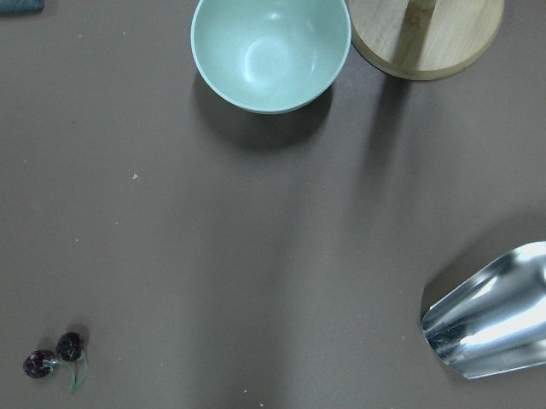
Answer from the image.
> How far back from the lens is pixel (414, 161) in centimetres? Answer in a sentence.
From where the picture was taken, pixel (414, 161) is about 37.3 centimeters away.
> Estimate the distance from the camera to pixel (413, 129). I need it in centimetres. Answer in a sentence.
The distance between the lens and pixel (413, 129) is 37.6 centimeters.
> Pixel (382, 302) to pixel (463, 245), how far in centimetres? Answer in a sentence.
As the crow flies, pixel (382, 302) to pixel (463, 245) is 9.2 centimeters.
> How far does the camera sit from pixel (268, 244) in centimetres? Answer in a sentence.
The depth at pixel (268, 244) is 37.5 centimeters.
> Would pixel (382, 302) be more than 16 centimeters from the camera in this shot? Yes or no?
Yes
